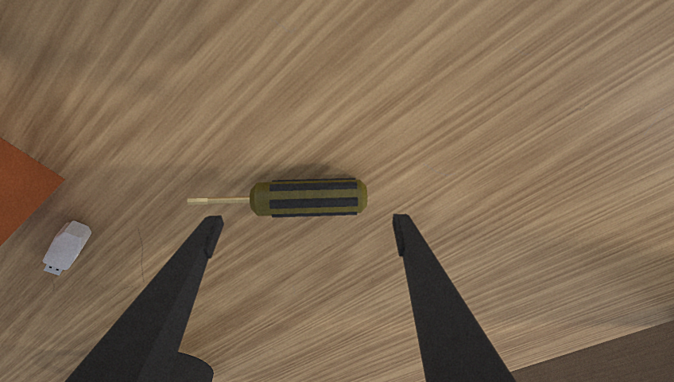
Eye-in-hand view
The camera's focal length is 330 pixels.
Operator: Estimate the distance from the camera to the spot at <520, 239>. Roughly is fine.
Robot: 204 mm
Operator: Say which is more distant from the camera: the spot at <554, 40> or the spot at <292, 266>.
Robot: The spot at <292, 266>
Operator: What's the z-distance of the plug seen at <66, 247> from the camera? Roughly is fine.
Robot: 172 mm
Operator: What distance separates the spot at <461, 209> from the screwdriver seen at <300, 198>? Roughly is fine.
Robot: 94 mm
